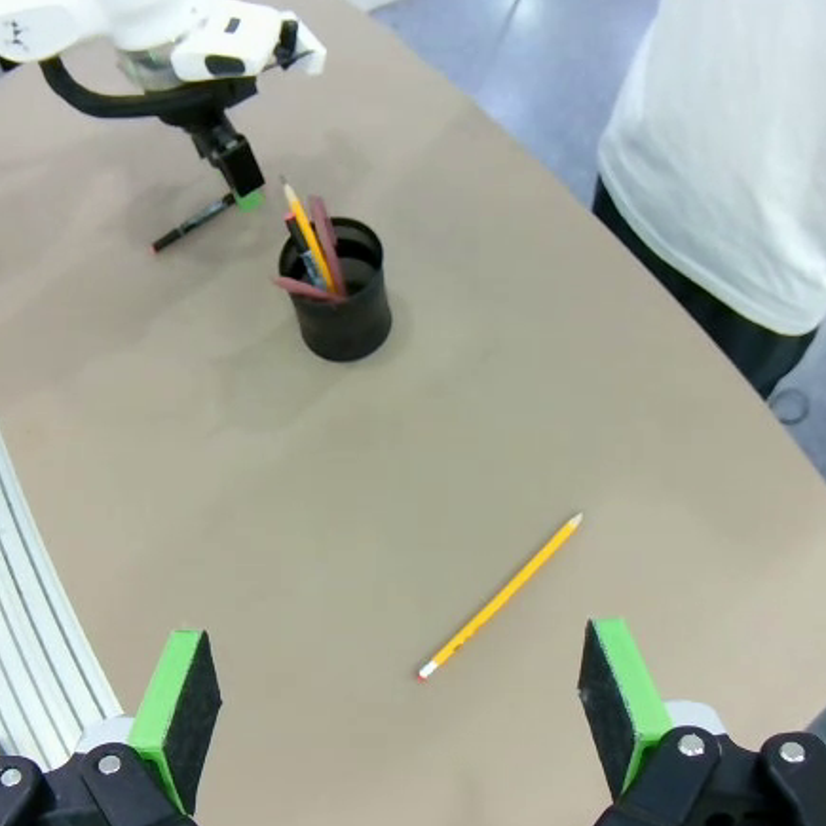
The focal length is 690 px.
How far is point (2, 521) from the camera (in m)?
0.71
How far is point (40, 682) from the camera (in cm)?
65.2
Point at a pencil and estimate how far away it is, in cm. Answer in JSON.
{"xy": [502, 593], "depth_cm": 51.3}
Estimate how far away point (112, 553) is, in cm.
55.4
